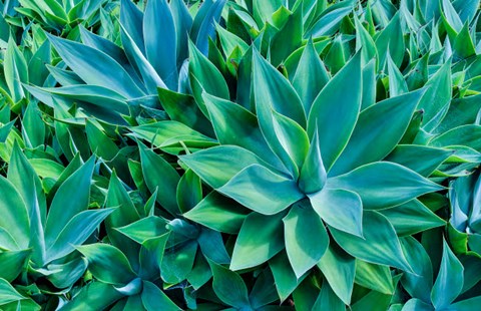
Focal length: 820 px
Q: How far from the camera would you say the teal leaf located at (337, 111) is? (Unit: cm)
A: 274.7 cm
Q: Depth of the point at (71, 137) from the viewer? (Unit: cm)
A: 302.1 cm
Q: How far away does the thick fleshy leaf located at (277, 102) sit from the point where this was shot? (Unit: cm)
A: 279.5 cm
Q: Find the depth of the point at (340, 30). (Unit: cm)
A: 342.7 cm
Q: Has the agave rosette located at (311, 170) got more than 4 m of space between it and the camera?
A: no
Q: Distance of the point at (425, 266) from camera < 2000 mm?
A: no
